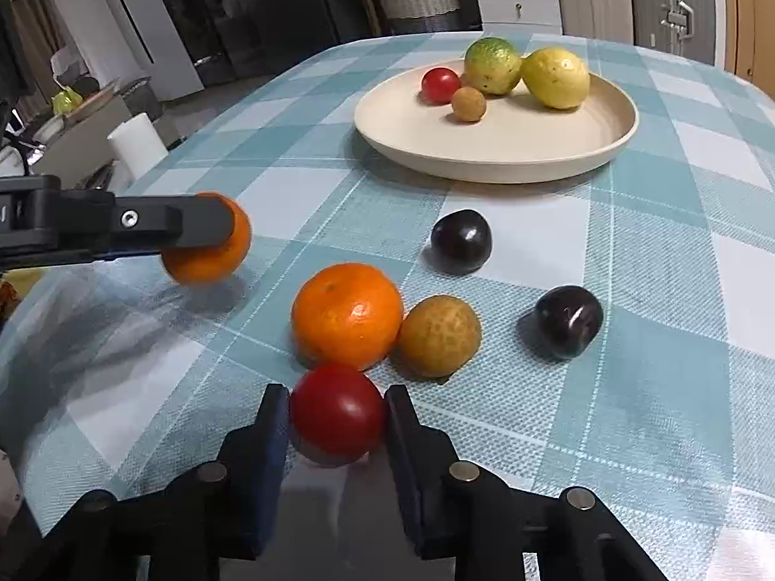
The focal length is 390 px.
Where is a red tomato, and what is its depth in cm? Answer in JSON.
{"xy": [336, 405], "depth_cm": 10.9}
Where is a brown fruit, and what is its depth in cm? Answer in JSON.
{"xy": [438, 336], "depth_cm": 11.9}
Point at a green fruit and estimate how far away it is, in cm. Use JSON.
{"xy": [492, 62], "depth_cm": 23.5}
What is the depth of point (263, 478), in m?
0.079
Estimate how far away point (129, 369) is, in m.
0.187
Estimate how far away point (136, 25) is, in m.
2.195
